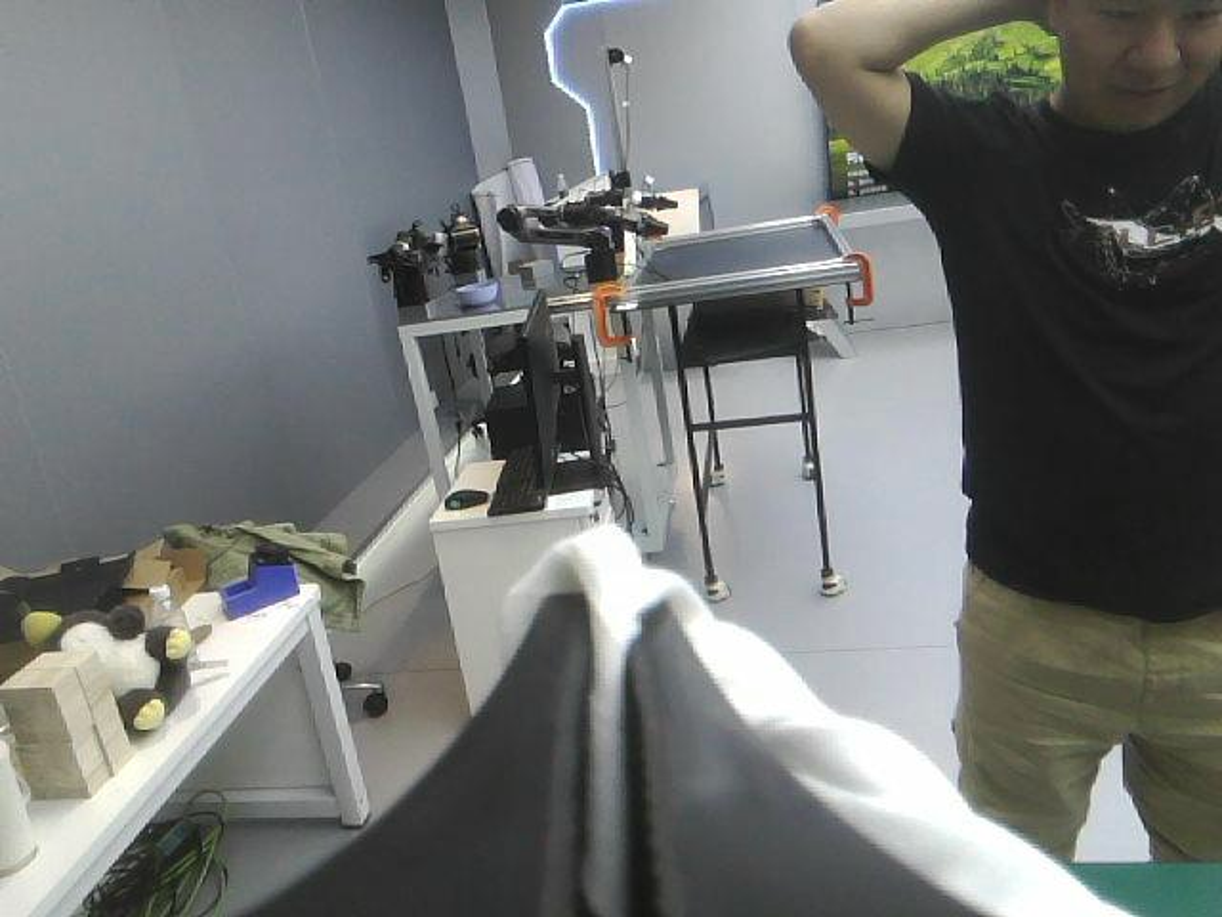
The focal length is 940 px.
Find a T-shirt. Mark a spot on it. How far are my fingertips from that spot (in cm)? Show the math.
Where the fingertips would meet: pixel (615, 659), depth ≈ 12.0 cm
T-shirt: pixel (1079, 237), depth ≈ 86.5 cm
Forward = object depth - fingertip depth = 86.5 - 12.0 = 74.5 cm
Right of the fingertips ≈ 43.1 cm
Down from the fingertips ≈ -19.0 cm
Straight-line distance = √(forward² + right² + down²) = √(74.5² + 43.1² + (-19.0)²) = 88.1 cm
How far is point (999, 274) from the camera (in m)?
0.916
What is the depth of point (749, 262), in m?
2.868
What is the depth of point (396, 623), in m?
3.315
